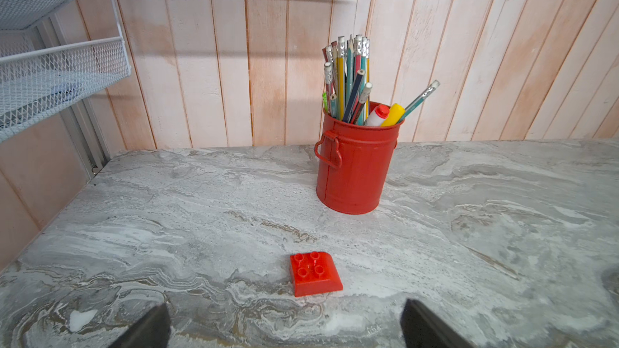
the small red lego brick located at (312, 267) sideways distance from gripper (m): right by 0.026
the small red lego brick located at (312, 267) observed depth (m): 0.233
